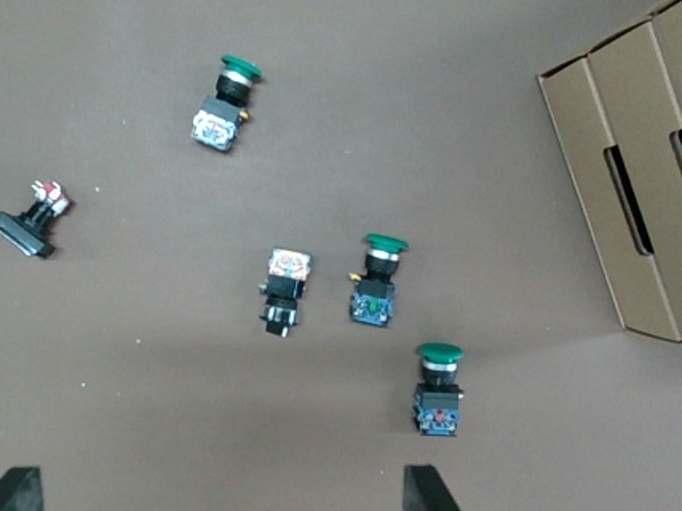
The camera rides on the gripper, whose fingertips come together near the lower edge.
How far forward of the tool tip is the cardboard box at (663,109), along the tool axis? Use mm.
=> 246 mm
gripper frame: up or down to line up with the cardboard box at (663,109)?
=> up
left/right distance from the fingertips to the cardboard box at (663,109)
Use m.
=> right 0.271 m
